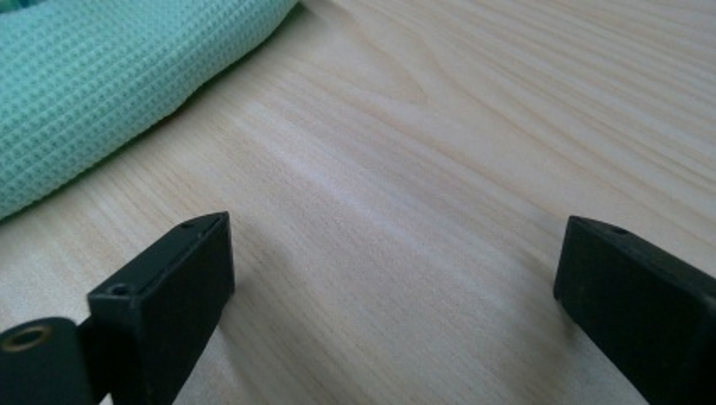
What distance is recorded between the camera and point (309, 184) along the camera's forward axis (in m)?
0.12

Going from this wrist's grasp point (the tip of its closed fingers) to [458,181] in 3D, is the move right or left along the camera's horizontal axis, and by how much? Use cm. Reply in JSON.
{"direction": "right", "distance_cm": 2.4}

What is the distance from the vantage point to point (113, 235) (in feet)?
0.36

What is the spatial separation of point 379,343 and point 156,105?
0.10 meters

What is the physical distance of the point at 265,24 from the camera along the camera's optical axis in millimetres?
129

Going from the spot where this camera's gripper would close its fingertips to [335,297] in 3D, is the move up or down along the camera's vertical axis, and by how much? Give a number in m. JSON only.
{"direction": "down", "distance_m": 0.018}

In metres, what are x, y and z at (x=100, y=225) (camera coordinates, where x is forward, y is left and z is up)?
(0.111, 0.078, -0.007)

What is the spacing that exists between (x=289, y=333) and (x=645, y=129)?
0.447 feet

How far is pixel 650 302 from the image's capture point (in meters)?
0.06

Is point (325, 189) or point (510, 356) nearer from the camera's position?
point (510, 356)

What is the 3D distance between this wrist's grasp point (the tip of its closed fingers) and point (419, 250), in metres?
0.01

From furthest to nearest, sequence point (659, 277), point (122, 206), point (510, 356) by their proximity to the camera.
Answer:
point (122, 206)
point (510, 356)
point (659, 277)

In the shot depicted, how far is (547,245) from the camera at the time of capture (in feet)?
0.35

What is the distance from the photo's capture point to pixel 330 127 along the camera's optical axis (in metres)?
0.13

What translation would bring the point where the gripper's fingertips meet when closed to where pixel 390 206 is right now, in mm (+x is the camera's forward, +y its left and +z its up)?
(1, -2, 7)

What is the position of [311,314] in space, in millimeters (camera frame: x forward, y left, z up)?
(99, 12, -30)

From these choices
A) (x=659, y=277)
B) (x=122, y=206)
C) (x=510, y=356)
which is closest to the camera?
(x=659, y=277)

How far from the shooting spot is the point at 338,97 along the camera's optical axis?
134mm

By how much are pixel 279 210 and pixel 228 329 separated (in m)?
0.04

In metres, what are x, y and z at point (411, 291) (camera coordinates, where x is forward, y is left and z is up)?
(0.101, -0.015, -0.024)

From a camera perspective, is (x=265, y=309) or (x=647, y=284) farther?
(x=265, y=309)

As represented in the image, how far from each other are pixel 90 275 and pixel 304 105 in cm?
8.5

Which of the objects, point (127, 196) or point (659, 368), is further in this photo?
point (127, 196)

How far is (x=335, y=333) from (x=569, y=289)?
2.28 inches

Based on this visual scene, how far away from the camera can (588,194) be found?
0.377 feet

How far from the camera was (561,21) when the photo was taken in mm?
152
